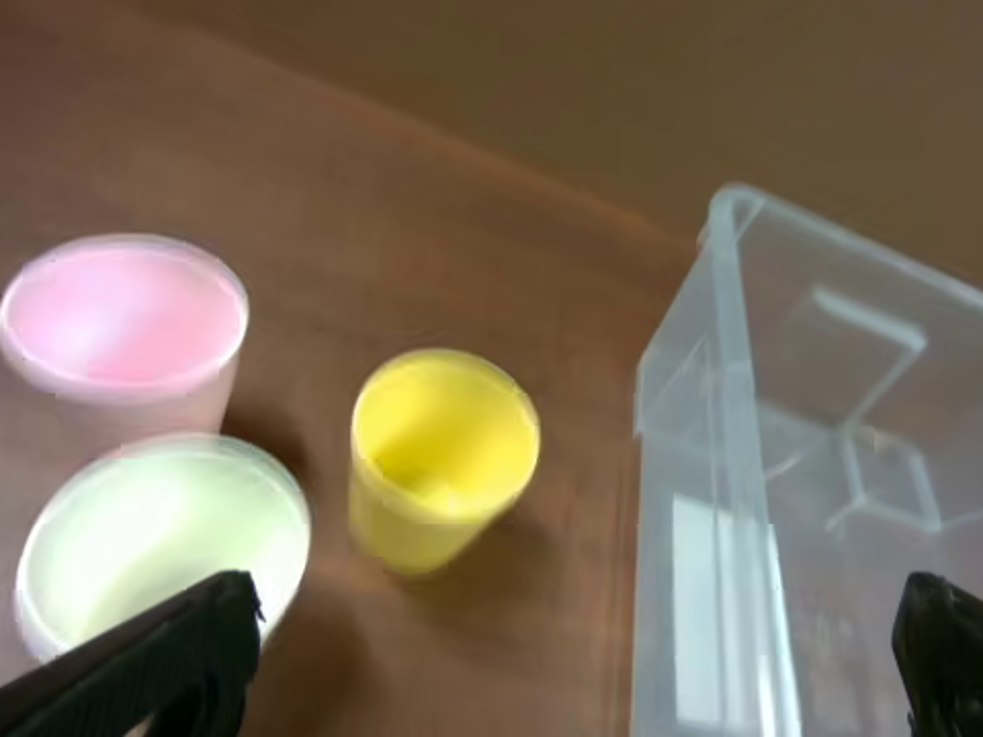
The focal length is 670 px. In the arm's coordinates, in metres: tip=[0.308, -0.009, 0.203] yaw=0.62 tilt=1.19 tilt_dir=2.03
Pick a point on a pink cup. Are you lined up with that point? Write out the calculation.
Pink cup: pixel (121, 316)
Where the gripper would land if lowered straight down: below the image
Offset right in the image ~ -0.142 m
Offset up in the image ~ 0.163 m
Image right, in the arm's axes = (cos(yaw), sin(yaw)) = (cos(0.62), sin(0.62)) = (0.814, 0.581)
Image up, in the arm's axes = (-sin(yaw), cos(yaw)) = (-0.581, 0.814)
Move = offset right * image right + offset up * image up = -0.142 * (0.814, 0.581) + 0.163 * (-0.581, 0.814) = (-0.210, 0.050) m
Goal = tip + move = (0.308, -0.009) + (-0.210, 0.050) = (0.098, 0.041) m
Distance to move = sqrt((-0.210)**2 + 0.050**2) = 0.216 m
Lined up (within 0.02 m)? 0.216 >= 0.02, so no
